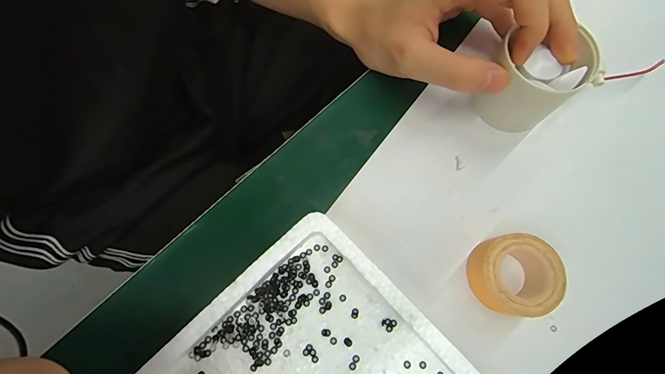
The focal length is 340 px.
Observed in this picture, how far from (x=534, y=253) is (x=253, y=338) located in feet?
0.539

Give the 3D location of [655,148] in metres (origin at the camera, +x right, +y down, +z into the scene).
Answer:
(0.318, -0.038, 0.339)

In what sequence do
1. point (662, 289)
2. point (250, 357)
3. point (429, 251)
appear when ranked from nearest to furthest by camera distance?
point (250, 357) → point (429, 251) → point (662, 289)

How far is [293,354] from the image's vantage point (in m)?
0.187

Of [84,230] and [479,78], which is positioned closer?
[479,78]

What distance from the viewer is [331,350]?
186 mm

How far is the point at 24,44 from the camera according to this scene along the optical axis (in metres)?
0.235

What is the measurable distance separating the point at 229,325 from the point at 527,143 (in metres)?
0.229

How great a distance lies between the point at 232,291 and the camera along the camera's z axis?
0.185m

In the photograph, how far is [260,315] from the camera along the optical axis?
0.192m

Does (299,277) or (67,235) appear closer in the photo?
(299,277)

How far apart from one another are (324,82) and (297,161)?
0.643 feet

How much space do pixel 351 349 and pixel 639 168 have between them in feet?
1.213

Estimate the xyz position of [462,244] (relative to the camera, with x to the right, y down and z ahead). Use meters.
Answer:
(0.084, 0.037, 0.222)

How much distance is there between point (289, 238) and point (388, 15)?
6.15 inches

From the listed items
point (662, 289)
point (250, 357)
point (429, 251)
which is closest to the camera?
point (250, 357)

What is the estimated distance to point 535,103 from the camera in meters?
0.203

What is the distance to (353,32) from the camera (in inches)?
9.77

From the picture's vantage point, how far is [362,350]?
187 millimetres

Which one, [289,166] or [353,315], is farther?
[289,166]

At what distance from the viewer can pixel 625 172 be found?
370 millimetres

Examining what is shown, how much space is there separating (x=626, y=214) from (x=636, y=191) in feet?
0.105

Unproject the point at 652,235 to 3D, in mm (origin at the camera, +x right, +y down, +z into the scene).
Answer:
(355, 53, 381)
